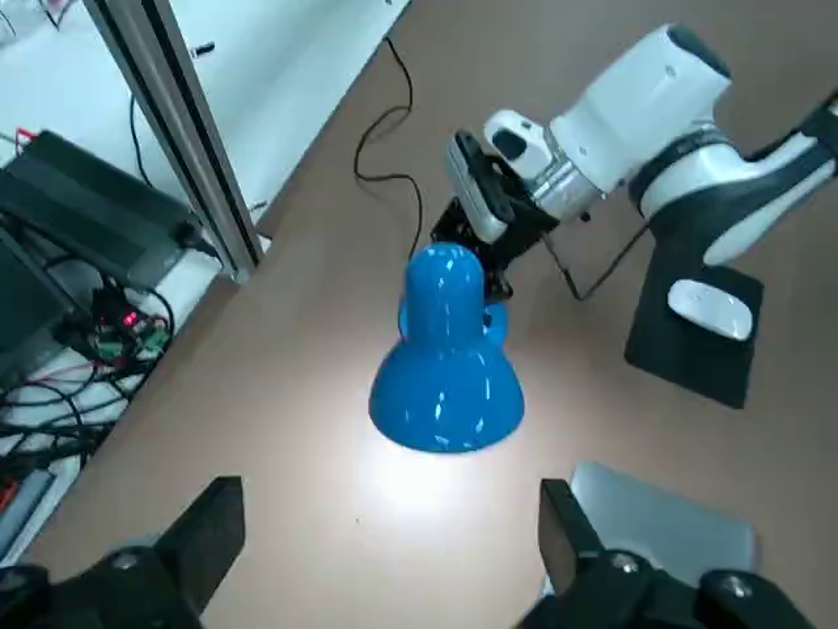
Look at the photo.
Prompt: left or right of the gripper, the metal post? Tell me briefly.
Response: Left, no doubt.

Prompt: left or right of the gripper, the lampshade? Tell me briefly.
Response: Right, no doubt.

Prompt: Using the camera on the wrist, should the hand be nudged up or down to point right at the metal post? Tell me briefly.
Response: Up, in its own frame.

Prompt: Compute the distance along the gripper's forward axis from the finger tips to the metal post. Tell me briefly.
Response: Around 29.5 cm forward.

